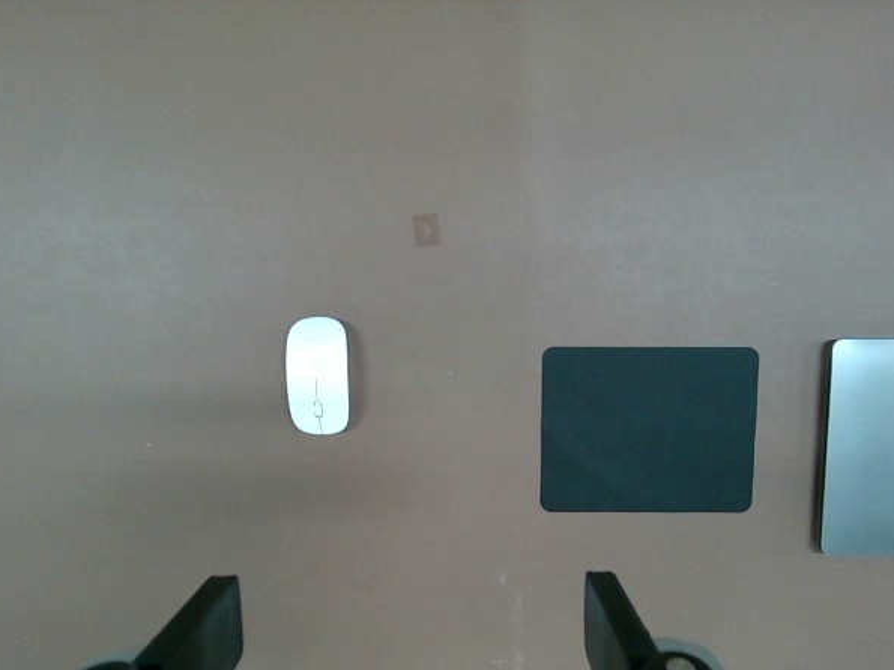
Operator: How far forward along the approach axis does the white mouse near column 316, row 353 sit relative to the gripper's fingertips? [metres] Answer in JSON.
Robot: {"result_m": 0.399}
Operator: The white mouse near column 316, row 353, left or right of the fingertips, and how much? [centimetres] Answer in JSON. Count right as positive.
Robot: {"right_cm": -12.1}
